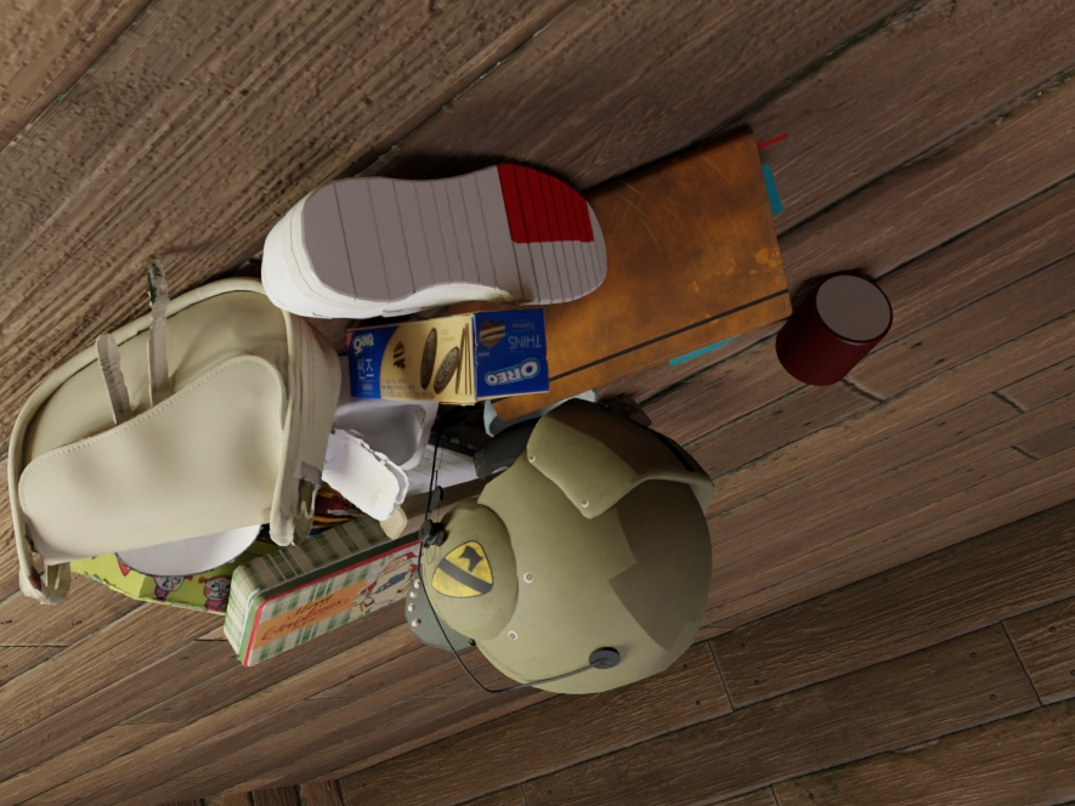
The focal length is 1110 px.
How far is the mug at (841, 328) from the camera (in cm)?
102.0
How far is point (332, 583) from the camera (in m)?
1.013
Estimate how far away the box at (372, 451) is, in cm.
89.9
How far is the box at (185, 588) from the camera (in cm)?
103.8
